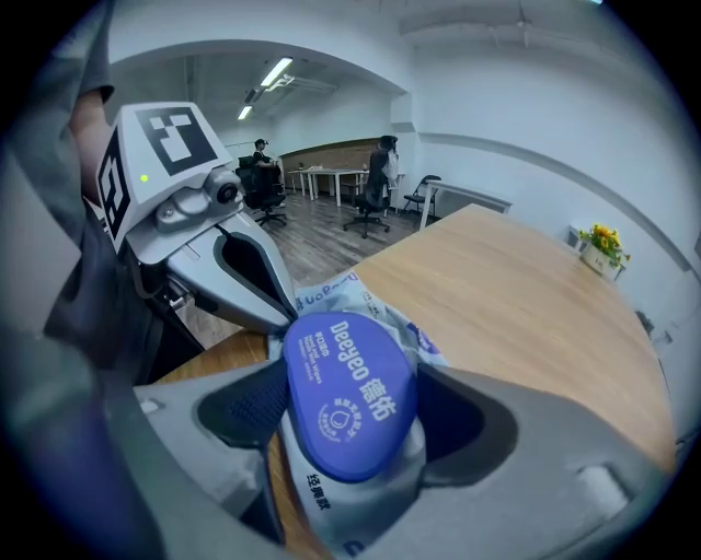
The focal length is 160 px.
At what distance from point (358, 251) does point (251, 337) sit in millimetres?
1711

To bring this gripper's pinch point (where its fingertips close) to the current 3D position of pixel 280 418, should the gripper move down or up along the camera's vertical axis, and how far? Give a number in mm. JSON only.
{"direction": "down", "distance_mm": 22}

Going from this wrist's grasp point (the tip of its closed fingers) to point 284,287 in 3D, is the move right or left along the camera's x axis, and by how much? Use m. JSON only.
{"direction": "left", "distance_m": 0.055}

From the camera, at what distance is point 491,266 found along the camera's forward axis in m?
0.235

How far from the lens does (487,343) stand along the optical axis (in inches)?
5.09

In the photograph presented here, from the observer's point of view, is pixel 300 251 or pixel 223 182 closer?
pixel 223 182

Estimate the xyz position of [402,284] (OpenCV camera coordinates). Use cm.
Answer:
(5.9, 0.4, 19.7)

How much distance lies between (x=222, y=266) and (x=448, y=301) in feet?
0.717

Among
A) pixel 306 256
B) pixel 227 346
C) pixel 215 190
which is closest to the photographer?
pixel 215 190

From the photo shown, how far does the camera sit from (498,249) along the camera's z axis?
0.942ft

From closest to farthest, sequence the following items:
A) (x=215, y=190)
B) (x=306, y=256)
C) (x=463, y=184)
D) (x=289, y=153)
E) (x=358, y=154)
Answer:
(x=215, y=190)
(x=306, y=256)
(x=463, y=184)
(x=358, y=154)
(x=289, y=153)

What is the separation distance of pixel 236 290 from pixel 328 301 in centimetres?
7.5

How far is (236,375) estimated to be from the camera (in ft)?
0.188

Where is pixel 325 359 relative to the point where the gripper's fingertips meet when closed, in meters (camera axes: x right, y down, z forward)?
(-0.010, -0.007, -0.015)

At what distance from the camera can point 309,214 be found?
283.5 centimetres

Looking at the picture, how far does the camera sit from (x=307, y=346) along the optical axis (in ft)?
0.317

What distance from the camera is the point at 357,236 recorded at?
207.5cm

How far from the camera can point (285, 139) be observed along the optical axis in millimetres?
4048

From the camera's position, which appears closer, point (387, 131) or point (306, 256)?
point (306, 256)

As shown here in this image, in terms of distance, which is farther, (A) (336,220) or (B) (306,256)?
(A) (336,220)

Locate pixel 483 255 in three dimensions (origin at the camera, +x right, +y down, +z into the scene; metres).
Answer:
(0.244, -0.049, 0.264)

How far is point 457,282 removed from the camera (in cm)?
20.1

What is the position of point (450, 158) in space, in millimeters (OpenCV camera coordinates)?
(1484, -1902, 1974)

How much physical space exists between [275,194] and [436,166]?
103.80 inches

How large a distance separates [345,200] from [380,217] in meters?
1.372

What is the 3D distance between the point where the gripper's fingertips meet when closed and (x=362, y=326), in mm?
27

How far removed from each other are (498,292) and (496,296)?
0.014 meters
